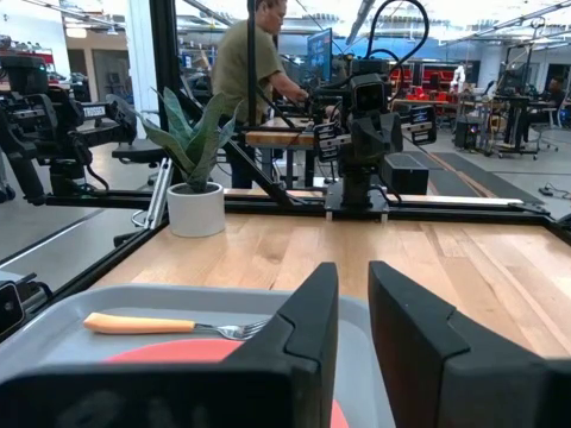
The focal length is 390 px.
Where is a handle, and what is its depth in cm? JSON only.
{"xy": [110, 325], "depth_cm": 39.3}
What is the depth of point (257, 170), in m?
0.753
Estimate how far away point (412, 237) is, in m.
0.682
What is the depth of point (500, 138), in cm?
503.1
